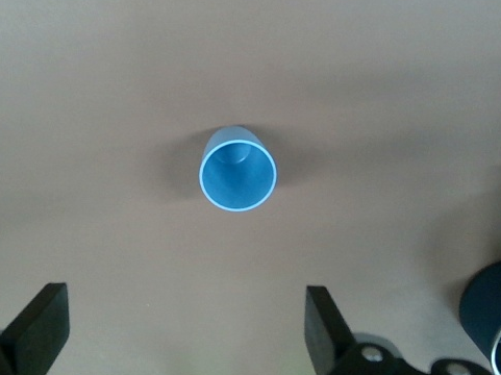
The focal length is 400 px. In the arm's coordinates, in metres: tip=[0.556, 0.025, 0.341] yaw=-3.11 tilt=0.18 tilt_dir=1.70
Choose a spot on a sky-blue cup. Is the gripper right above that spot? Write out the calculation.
Sky-blue cup: at (239, 170)
Going straight down, the gripper lands at: (200, 116)
Gap right in the image ≈ 0.046 m
Gap up in the image ≈ -0.065 m
Image right, in the arm's axes = (cos(yaw), sin(yaw)) = (cos(-3.11), sin(-3.11)) = (-1.000, -0.032)
Image up, in the arm's axes = (-sin(yaw), cos(yaw)) = (0.032, -1.000)
Move = gap right * image right + gap up * image up = 0.046 * (-1.000, -0.032) + (-0.065) * (0.032, -1.000) = (-0.048, 0.064) m
New position = tip + move = (0.556, 0.025) + (-0.048, 0.064) = (0.508, 0.089) m
Length of the move = sqrt((-0.048)^2 + 0.064^2) = 0.080 m
Lined up (within 0.02 m)? 0.080 >= 0.02, so no
